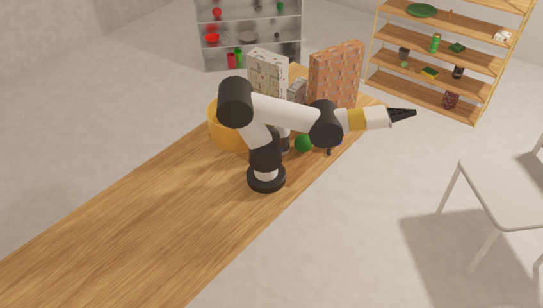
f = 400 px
Say how far the box seen at <336, 74> is from the ball seen at <303, 143>. Answer in a sentence. Answer: From the box seen at <336, 74> to the ball seen at <303, 143> it is 0.26 metres.
Straight-line distance, the point at <366, 95> to the point at <277, 81>? Answer in a sentence. Answer: The vector from the point at <366, 95> to the point at <277, 81> has a length of 0.40 metres.
How much extra depth does the point at <310, 224> have over the ball seen at <303, 143>? Answer in a sentence. Answer: The front-to-back separation from the ball seen at <303, 143> back to the point at <310, 224> is 0.93 metres.
Is the point at <287, 213> located more distant from the camera compared to the point at <84, 231>? True or false? Answer: true
